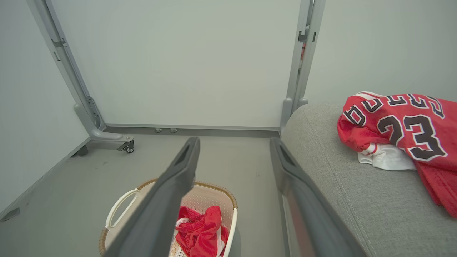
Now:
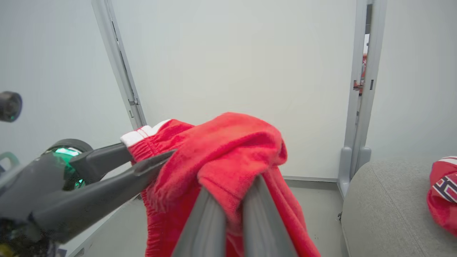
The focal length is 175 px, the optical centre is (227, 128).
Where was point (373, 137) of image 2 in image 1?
[311, 88]
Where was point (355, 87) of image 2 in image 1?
[299, 39]
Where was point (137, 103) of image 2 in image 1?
[64, 44]
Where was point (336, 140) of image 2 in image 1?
[280, 92]
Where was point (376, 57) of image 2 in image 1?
[320, 9]
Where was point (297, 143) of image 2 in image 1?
[245, 94]
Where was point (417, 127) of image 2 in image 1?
[346, 80]
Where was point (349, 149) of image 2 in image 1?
[290, 100]
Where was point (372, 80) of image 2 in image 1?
[315, 32]
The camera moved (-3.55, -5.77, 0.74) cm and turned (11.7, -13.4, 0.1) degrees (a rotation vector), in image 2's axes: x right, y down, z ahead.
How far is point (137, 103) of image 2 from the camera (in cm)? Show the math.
Match in image 1: (64, 44)
Lens distortion: too large to triangulate
Depth by eye: about 89.9 cm
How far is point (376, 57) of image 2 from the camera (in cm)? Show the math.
Match in image 1: (320, 9)
Lens distortion: too large to triangulate
Depth by eye: about 56.3 cm
